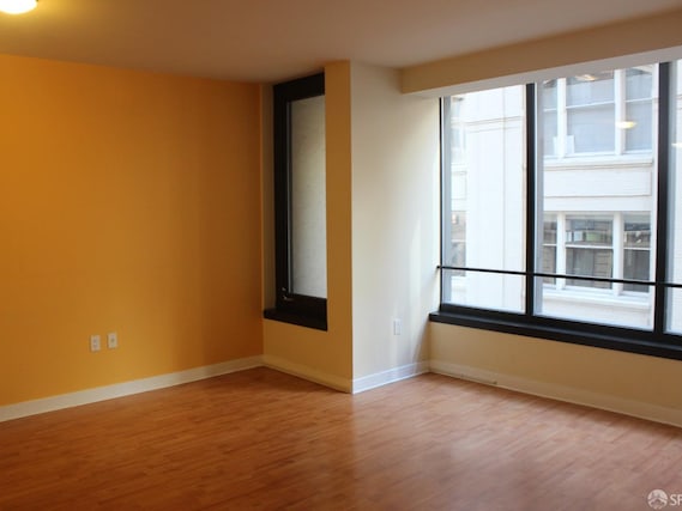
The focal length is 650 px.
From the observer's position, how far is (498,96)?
16.8 feet

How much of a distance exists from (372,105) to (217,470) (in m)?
2.78

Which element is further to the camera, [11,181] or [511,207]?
[511,207]

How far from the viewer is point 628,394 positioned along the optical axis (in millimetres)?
4230

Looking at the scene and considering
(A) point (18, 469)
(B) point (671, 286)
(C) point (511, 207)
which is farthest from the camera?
(C) point (511, 207)

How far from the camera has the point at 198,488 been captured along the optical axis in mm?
3206

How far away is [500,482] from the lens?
321cm

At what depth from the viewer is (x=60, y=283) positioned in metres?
4.51

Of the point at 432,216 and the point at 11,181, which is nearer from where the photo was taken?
the point at 11,181

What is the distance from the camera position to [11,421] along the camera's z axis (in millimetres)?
4260

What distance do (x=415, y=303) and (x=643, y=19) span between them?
260 centimetres

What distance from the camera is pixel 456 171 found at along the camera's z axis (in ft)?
17.8

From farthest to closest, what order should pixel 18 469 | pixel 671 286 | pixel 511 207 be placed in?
1. pixel 511 207
2. pixel 671 286
3. pixel 18 469

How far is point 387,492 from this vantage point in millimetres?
3126

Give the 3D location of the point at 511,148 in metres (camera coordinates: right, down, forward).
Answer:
(1.34, -0.84, 5.06)

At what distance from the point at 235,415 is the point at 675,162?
3303 millimetres

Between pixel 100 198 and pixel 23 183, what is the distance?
519 mm

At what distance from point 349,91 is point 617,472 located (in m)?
2.98

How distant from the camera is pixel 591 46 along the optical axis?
3826 mm

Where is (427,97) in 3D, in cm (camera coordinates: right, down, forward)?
(68, -125, 509)

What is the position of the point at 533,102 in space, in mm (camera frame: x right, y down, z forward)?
(1442, -1146, 4815)

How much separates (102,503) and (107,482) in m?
0.24

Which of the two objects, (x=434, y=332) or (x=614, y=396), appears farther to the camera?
(x=434, y=332)
